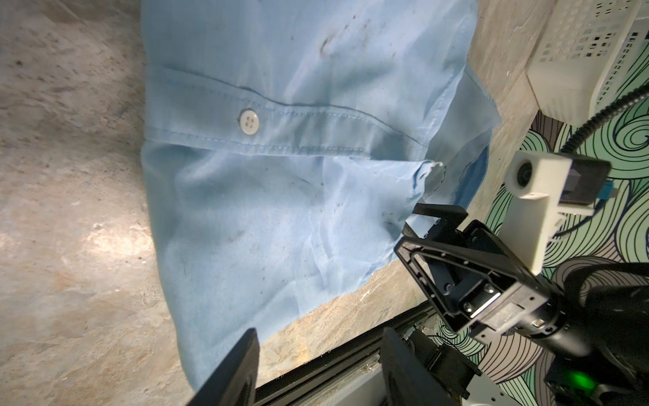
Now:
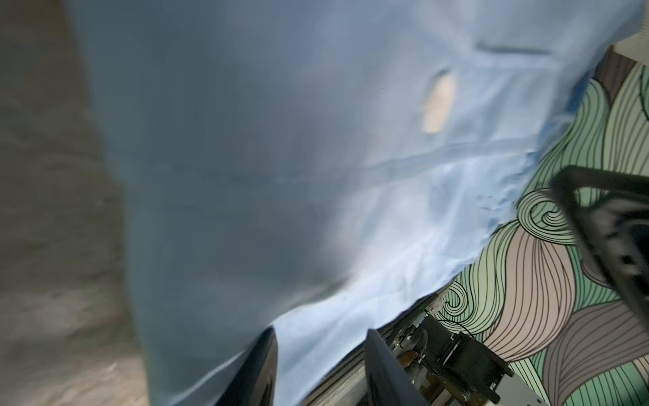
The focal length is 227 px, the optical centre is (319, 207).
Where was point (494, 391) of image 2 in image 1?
[465, 389]
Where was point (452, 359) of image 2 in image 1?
[435, 366]
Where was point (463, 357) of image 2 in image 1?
[444, 364]
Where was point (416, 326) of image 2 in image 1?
[406, 338]
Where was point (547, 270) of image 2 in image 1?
hidden
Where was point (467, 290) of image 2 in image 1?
hidden
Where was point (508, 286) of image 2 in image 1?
hidden
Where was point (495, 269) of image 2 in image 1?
hidden
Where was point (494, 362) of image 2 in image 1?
[468, 366]
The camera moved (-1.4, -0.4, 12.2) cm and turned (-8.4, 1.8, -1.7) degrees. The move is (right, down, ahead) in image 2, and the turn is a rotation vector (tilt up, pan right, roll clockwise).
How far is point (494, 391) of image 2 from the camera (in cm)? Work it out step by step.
Same point in image 1: (465, 389)
Lens distortion: small, but non-square pixels can throw off triangulation
Depth ≈ 34.0 cm
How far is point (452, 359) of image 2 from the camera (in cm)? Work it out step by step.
Same point in image 1: (435, 366)
Lens distortion: small, but non-square pixels can throw off triangulation
Depth ≈ 39.0 cm
